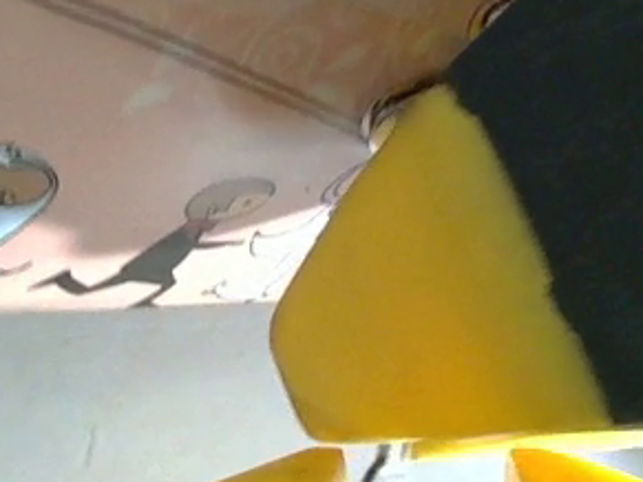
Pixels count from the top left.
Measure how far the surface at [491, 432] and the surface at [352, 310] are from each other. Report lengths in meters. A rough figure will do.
0.02

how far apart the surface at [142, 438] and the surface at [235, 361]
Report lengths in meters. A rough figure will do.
0.03

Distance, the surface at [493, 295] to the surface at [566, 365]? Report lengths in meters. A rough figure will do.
0.01

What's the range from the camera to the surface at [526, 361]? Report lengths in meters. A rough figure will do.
0.08

